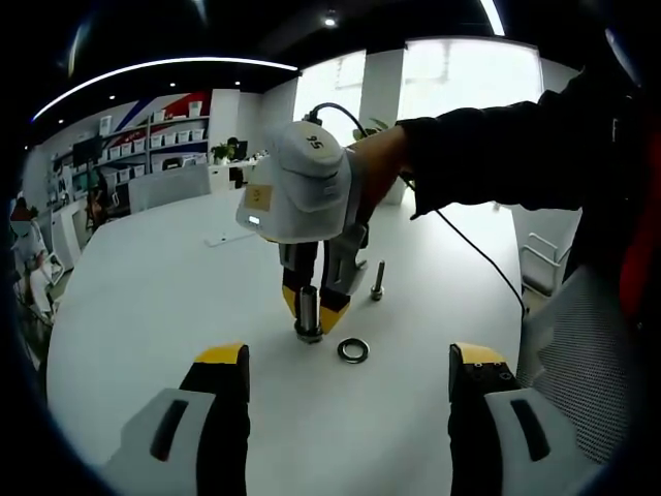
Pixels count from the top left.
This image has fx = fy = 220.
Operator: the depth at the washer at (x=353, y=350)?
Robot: 9.1 inches.
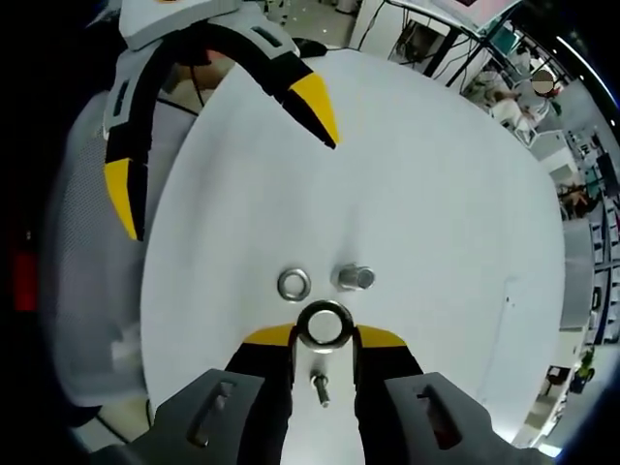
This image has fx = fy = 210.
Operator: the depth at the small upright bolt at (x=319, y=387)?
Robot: 6.7 inches.
